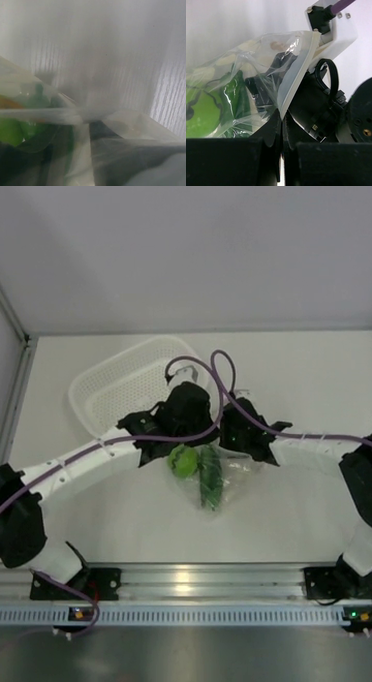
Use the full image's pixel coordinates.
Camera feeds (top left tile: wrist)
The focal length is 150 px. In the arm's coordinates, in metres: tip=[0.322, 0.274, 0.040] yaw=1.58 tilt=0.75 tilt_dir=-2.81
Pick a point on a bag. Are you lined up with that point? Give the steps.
Bag: pixel (120, 120)
Spot straight below the gripper: (83, 109)
Gap right in the picture ≈ 0.041 m
Gap up in the picture ≈ -0.008 m
Picture right, in the arm's axes = (cos(yaw), sin(yaw)) = (cos(1.58), sin(1.58)) = (-0.009, 1.000)
Picture up, in the arm's axes = (-sin(yaw), cos(yaw)) = (-1.000, -0.009)
Move = gap right * picture right + gap up * picture up = 0.041 * (-0.009, 1.000) + (-0.008) * (-1.000, -0.009) = (0.008, 0.041) m
New position = tip + move = (0.322, 0.274) + (0.008, 0.041) = (0.330, 0.315) m
Length of the move = sqrt(0.008^2 + 0.041^2) = 0.042 m
Lined up (within 0.02 m)? 0.042 >= 0.02, so no
